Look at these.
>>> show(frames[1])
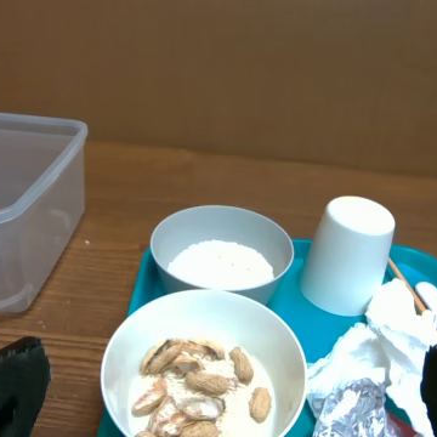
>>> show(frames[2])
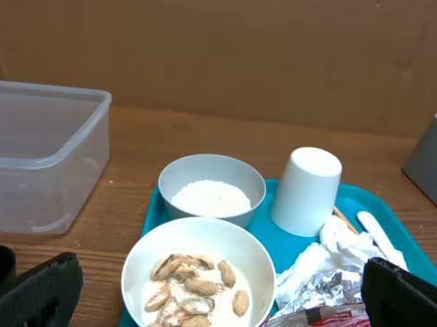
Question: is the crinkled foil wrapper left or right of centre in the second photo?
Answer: right

